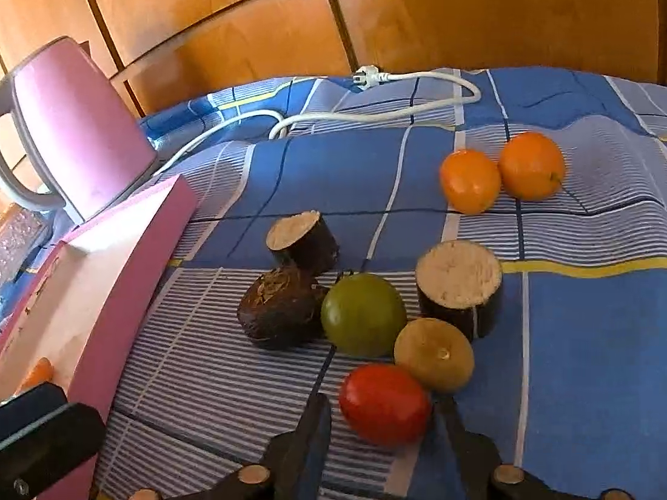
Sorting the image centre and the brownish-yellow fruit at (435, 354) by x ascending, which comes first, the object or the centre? the centre
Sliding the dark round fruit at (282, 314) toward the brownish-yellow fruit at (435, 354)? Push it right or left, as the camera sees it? right
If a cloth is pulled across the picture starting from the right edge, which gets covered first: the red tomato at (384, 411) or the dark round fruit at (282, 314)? the red tomato
